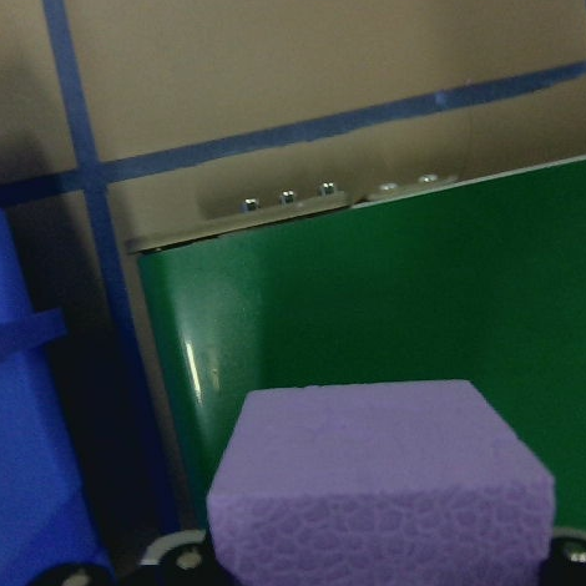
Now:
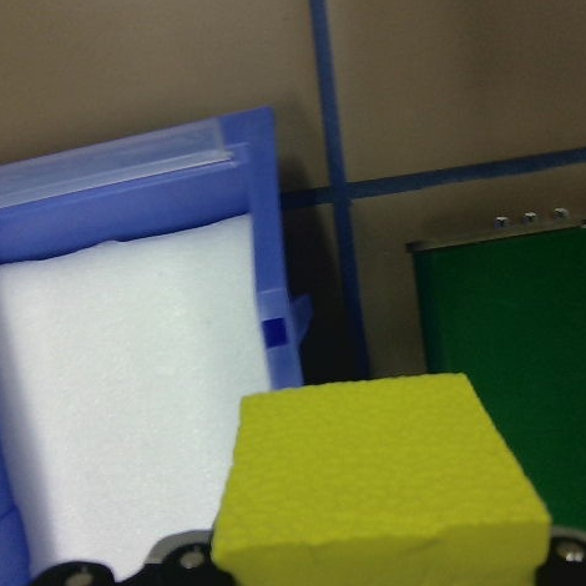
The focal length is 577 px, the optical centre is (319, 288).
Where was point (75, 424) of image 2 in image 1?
out of view
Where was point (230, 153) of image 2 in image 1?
out of view
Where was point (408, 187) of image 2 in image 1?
[178, 163]
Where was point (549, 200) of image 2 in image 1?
[357, 170]
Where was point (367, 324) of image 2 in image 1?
[141, 342]
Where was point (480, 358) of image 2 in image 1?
[230, 390]
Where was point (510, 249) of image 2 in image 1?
[257, 242]
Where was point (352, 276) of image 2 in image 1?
[117, 281]
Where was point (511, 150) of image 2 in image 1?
[305, 108]
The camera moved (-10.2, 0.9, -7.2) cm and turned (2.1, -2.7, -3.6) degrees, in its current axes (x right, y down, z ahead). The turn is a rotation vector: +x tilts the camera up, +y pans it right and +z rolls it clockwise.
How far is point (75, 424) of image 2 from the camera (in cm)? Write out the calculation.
Same point in image 1: out of view, so can't triangulate
Depth by eye: about 31.9 cm
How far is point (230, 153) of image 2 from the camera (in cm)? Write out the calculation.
Same point in image 1: out of view, so can't triangulate
Depth by eye: about 28.1 cm
